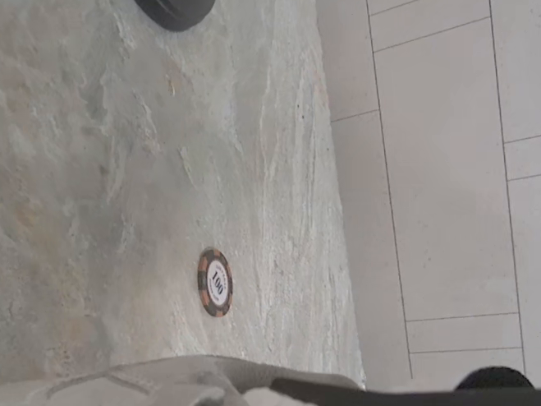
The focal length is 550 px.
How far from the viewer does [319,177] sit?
556mm

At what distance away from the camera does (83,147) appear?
241 millimetres

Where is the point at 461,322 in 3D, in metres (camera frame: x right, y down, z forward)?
(0.217, 0.133, 0.648)

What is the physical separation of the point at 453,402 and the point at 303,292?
12.72 inches

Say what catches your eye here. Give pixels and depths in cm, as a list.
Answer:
- poker chip [216, 282]: 33.2 cm

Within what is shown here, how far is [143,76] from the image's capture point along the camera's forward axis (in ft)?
0.962

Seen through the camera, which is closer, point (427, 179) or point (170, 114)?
point (170, 114)

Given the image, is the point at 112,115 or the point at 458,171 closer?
the point at 112,115

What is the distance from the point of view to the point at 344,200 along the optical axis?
67.9 centimetres

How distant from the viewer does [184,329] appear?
0.964 feet

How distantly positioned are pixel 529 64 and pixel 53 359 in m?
0.565

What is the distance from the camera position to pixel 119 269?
9.84 inches

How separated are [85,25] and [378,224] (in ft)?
1.556

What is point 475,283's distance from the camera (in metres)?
0.641

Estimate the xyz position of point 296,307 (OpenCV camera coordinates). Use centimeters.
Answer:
(2.0, 8.4, 45.5)

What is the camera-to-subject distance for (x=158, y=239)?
11.19 inches

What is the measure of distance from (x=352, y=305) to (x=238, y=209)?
0.938 feet

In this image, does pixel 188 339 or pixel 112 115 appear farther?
pixel 188 339
